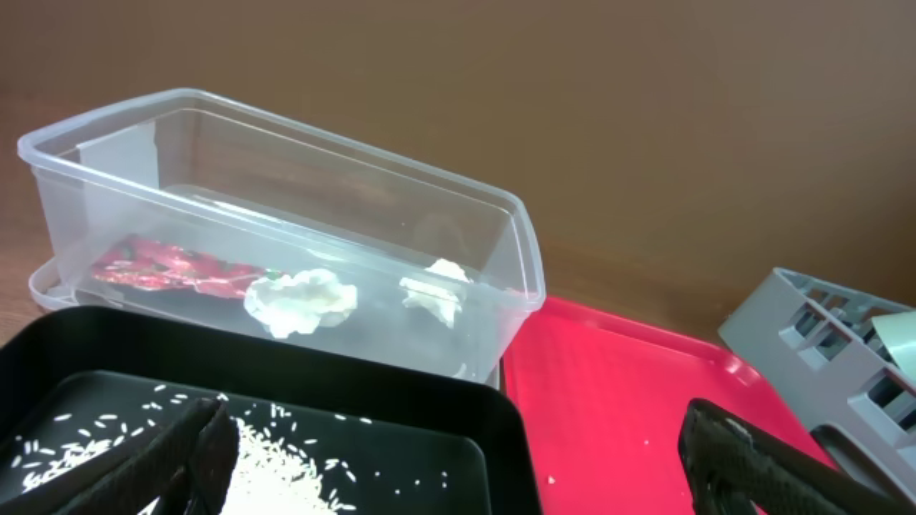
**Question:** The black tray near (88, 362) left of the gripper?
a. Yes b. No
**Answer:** a

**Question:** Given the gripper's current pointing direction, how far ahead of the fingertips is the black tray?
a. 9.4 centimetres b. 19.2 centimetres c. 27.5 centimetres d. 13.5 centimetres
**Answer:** d

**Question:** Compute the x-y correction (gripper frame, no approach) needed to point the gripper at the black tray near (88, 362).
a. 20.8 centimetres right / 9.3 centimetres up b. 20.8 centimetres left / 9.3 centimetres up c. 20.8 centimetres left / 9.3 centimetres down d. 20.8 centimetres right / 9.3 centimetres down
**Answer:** c

